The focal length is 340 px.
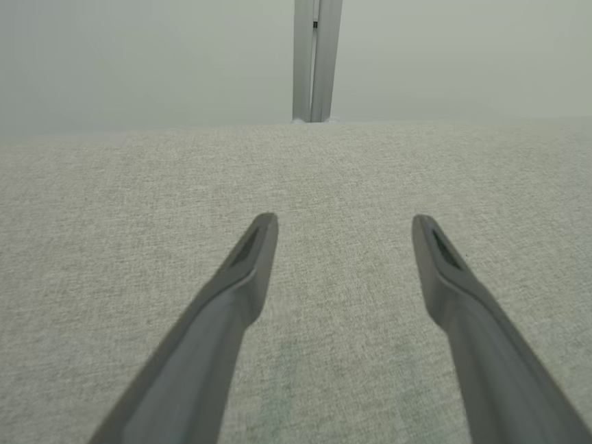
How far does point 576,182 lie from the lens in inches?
9.96

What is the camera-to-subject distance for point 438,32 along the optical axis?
1.869ft

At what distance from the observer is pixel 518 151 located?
0.970 ft

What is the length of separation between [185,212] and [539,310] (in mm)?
202

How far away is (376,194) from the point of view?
0.228 meters

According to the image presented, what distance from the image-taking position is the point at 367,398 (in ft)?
0.419

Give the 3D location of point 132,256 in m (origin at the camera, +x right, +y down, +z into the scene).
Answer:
(-0.083, 0.017, 0.179)

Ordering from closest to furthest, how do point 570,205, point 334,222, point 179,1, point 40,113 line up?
point 334,222 → point 570,205 → point 179,1 → point 40,113

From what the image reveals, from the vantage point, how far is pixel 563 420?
4.9 centimetres

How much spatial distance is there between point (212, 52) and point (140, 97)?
5.51 inches

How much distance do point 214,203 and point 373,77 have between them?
50.8 centimetres

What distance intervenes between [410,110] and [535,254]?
0.546 m

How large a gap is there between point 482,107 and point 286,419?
30.56 inches

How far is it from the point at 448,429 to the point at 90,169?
26.1 cm

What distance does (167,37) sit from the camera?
20.00 inches

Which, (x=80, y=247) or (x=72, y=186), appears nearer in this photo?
(x=80, y=247)

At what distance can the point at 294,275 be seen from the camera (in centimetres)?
17.2

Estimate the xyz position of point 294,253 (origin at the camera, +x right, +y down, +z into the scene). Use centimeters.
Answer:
(0.0, 1.7, 18.3)

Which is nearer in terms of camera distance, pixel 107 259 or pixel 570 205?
pixel 107 259

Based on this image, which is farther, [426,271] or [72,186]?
[72,186]

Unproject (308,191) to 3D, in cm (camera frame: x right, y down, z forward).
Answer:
(0.9, -2.1, 22.8)

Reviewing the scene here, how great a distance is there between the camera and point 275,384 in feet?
0.432

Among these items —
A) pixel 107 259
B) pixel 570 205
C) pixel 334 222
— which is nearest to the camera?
pixel 107 259
